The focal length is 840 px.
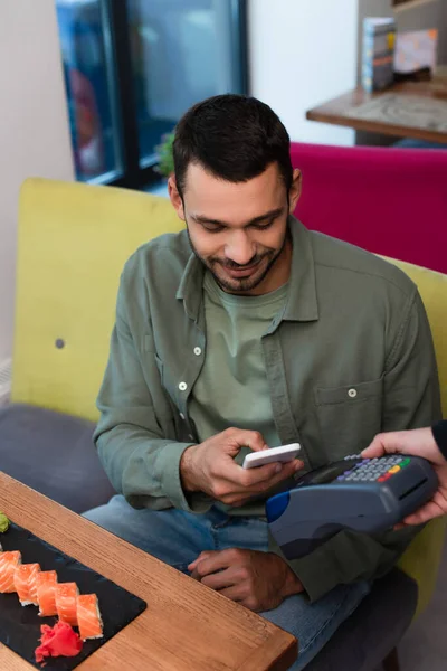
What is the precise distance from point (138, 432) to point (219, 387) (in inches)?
6.3

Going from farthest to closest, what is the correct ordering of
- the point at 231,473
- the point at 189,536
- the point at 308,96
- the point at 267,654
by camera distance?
the point at 308,96
the point at 189,536
the point at 231,473
the point at 267,654

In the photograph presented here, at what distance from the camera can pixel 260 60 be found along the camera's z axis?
3.81 meters

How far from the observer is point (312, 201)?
1.98 m

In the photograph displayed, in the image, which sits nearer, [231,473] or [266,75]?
[231,473]

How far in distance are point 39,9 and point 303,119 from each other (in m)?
1.85

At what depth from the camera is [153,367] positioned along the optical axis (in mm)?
1467

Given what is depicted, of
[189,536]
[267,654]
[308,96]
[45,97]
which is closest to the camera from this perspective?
[267,654]

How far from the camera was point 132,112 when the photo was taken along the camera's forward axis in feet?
11.4

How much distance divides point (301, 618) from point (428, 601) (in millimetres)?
349

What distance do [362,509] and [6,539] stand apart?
0.49 m

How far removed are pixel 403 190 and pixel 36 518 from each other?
111 centimetres

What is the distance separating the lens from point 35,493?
1.25 meters

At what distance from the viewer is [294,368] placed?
53.5 inches

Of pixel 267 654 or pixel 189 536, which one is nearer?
pixel 267 654

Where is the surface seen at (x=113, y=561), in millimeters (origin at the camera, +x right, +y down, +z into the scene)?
(-144, 295, 1100)

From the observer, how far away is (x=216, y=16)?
3750 millimetres

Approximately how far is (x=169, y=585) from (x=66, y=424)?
939 millimetres

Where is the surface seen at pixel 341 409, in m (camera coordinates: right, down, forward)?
(0.19, 0.12, 1.36)

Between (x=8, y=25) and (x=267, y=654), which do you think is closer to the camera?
(x=267, y=654)

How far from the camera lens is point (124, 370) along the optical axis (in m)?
1.48

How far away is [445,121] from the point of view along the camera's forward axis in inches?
108

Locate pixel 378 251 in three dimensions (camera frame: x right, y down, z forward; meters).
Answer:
(0.36, -0.20, 1.97)
